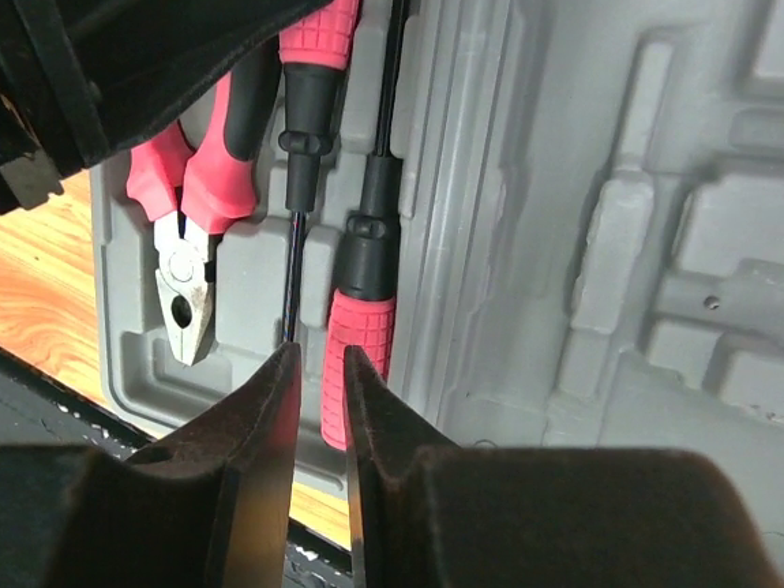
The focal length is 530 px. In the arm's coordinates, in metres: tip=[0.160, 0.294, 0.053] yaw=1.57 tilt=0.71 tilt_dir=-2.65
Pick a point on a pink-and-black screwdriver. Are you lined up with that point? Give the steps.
Pink-and-black screwdriver: at (367, 258)
Going straight down, the gripper lands at: (344, 339)
Gap right in the picture ≈ 0.007 m
Gap up in the picture ≈ 0.026 m
Picture right, in the arm's axes = (cos(yaw), sin(yaw)) = (cos(1.57), sin(1.57)) = (0.001, 1.000)
Picture up, in the arm's axes = (-sin(yaw), cos(yaw)) = (-1.000, 0.001)
Move = gap right × picture right + gap up × picture up = 0.007 × (0.001, 1.000) + 0.026 × (-1.000, 0.001) = (-0.026, 0.007) m
New position = tip + move = (0.160, 0.294) + (-0.026, 0.007) = (0.134, 0.301) m
Distance to move = √((-0.026)² + 0.007²) = 0.027 m
Lined up (within 0.02 m)? 0.027 ≥ 0.02, so no
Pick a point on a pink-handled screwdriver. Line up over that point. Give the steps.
Pink-handled screwdriver: at (315, 44)
Going straight down, the gripper lands at: (344, 339)
Gap right in the picture ≈ -0.007 m
Gap up in the picture ≈ 0.085 m
Picture right, in the arm's axes = (cos(yaw), sin(yaw)) = (cos(1.57), sin(1.57)) = (0.001, 1.000)
Picture up, in the arm's axes = (-sin(yaw), cos(yaw)) = (-1.000, 0.001)
Move = gap right × picture right + gap up × picture up = -0.007 × (0.001, 1.000) + 0.085 × (-1.000, 0.001) = (-0.085, -0.007) m
New position = tip + move = (0.160, 0.294) + (-0.085, -0.007) = (0.075, 0.287) m
Distance to move = √((-0.085)² + (-0.007)²) = 0.085 m
Lined up before moving (within 0.02 m)? 0.085 ≥ 0.02, so no
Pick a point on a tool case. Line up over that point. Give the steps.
Tool case: at (588, 123)
Going straight down, the gripper lands at: (344, 339)
Gap right in the picture ≈ 0.063 m
Gap up in the picture ≈ 0.065 m
Picture right, in the arm's axes = (cos(yaw), sin(yaw)) = (cos(1.57), sin(1.57)) = (0.001, 1.000)
Picture up, in the arm's axes = (-sin(yaw), cos(yaw)) = (-1.000, 0.001)
Move = gap right × picture right + gap up × picture up = 0.063 × (0.001, 1.000) + 0.065 × (-1.000, 0.001) = (-0.065, 0.063) m
New position = tip + move = (0.160, 0.294) + (-0.065, 0.063) = (0.095, 0.357) m
Distance to move = √((-0.065)² + 0.063²) = 0.091 m
Lined up before moving (within 0.02 m)? 0.091 ≥ 0.02, so no
